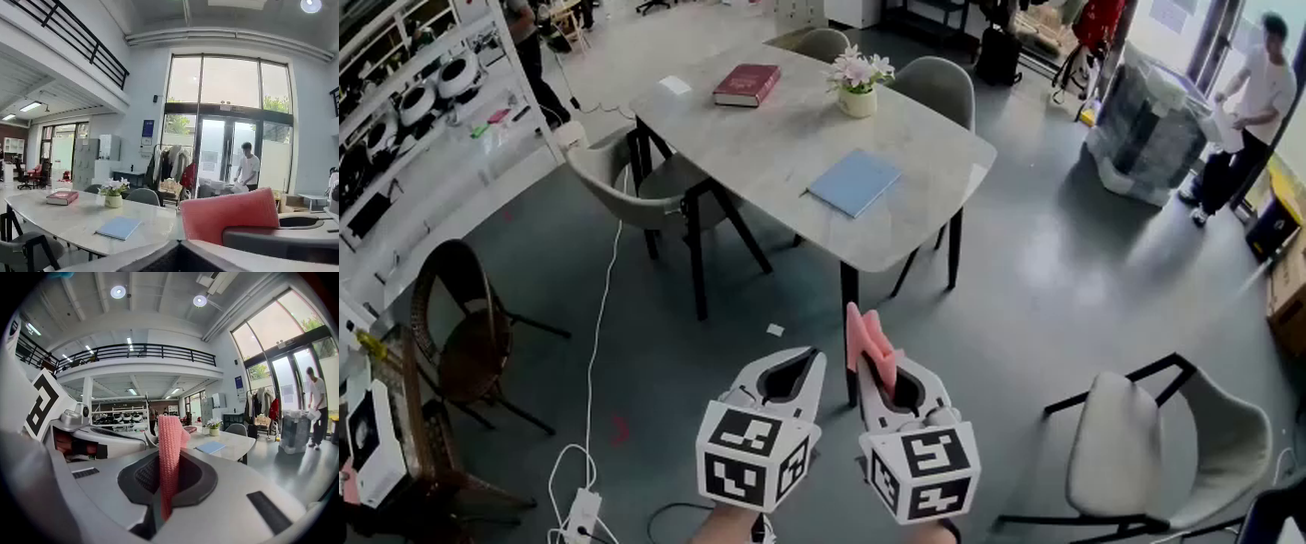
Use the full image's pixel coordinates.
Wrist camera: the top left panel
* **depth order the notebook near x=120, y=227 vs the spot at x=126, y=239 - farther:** The notebook near x=120, y=227
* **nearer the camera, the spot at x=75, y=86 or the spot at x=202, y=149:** The spot at x=75, y=86
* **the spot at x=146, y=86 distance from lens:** 4.06 metres
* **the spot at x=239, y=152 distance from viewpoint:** 3.31 metres
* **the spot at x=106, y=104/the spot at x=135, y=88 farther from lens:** The spot at x=135, y=88
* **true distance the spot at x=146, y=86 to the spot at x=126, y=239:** 4.08 metres
